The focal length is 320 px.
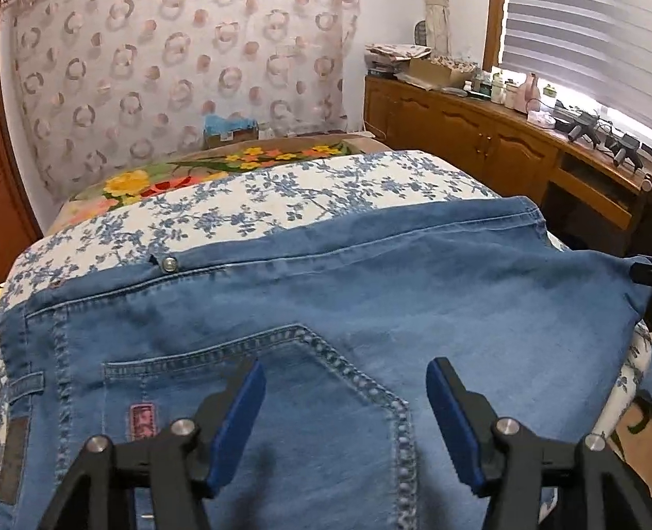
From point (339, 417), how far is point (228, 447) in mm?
83

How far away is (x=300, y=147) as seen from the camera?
1.329 m

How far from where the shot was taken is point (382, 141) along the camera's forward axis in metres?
2.137

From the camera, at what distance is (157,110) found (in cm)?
158.7

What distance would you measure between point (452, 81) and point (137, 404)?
191.0 centimetres

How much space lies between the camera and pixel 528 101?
46.86 inches

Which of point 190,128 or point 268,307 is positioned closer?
point 268,307

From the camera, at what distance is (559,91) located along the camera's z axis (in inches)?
45.90

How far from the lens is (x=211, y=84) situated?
5.421ft

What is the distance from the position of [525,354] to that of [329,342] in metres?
0.127

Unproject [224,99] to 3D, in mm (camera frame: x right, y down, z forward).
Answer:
(-655, -1057, 1751)

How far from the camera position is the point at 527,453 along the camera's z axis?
0.055 m

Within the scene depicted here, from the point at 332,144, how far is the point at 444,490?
1.420 metres

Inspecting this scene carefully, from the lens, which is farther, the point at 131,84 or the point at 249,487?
the point at 131,84

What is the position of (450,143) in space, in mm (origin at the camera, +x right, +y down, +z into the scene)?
(664, -672, 1546)

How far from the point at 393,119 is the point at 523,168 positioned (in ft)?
3.408

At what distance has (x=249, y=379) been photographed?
0.099 m

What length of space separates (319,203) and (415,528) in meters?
0.314

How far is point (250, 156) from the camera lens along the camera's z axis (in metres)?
1.248

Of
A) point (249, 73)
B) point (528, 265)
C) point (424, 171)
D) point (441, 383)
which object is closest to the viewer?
point (441, 383)

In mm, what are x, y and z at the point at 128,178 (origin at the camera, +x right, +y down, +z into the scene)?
(-835, -370, 1109)

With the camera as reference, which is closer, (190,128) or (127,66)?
(127,66)

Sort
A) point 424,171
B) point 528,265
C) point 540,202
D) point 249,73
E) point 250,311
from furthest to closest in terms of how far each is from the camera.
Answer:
point 249,73 > point 540,202 > point 424,171 > point 528,265 > point 250,311
